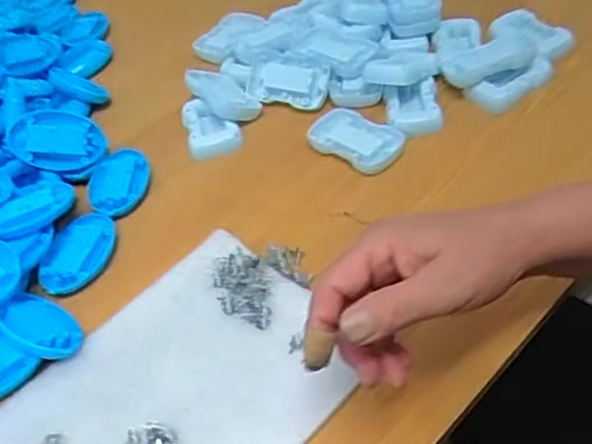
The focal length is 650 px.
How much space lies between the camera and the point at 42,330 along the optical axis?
498 millimetres

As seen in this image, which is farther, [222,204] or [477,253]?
[222,204]

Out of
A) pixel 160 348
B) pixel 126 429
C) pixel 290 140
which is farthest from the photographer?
pixel 290 140

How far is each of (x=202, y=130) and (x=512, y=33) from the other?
13.54 inches

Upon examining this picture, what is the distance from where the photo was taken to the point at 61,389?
478 mm

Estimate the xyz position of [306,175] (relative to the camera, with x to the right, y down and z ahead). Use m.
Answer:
(0.010, -0.044, 0.615)

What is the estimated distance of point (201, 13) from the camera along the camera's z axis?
1.213 metres

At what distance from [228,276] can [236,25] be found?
377mm

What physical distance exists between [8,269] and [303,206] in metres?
0.245

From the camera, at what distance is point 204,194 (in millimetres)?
608

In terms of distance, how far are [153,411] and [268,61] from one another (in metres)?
0.399

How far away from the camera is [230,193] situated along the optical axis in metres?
0.613

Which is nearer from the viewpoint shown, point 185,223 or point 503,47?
point 185,223

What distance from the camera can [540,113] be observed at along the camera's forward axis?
0.637m

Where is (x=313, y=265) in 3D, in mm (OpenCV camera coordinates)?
(14, 36, 537)

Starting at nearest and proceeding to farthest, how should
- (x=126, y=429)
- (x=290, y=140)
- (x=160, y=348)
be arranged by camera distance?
1. (x=126, y=429)
2. (x=160, y=348)
3. (x=290, y=140)

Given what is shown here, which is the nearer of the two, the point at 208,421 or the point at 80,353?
the point at 208,421

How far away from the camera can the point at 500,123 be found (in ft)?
2.072

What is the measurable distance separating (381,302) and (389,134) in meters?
0.308

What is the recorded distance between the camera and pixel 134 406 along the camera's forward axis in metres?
0.454

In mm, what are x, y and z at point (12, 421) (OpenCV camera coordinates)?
(-203, 143, 472)

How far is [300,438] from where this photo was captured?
42.9cm

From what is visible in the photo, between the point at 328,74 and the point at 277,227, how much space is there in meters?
0.196
